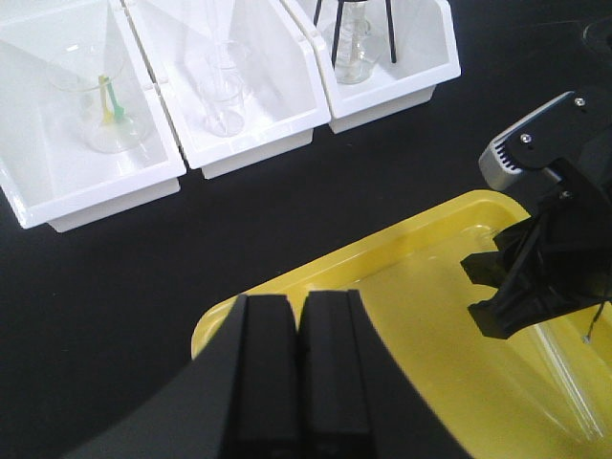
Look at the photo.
Input: In this picture, how far from the camera is the surface at (176, 344)? Measure in millimeters. Return JSON.
Output: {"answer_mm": 417}
Input: Give the 3D distance separating the surface at (125, 109) and the surface at (29, 346). Measure in millimeters. Return JSON.
Output: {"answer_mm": 263}
Input: Estimate the distance between the camera and the surface at (41, 15). Measure in millimeters. Return JSON.
Output: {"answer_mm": 508}
Input: How far is the surface at (29, 346) from where the picture was taken? Measure in millimeters. Return JSON.
Output: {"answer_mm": 422}
Input: Between the surface at (125, 109) and the surface at (14, 154), what's closest to the camera? Return JSON.
Output: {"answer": "surface at (14, 154)"}
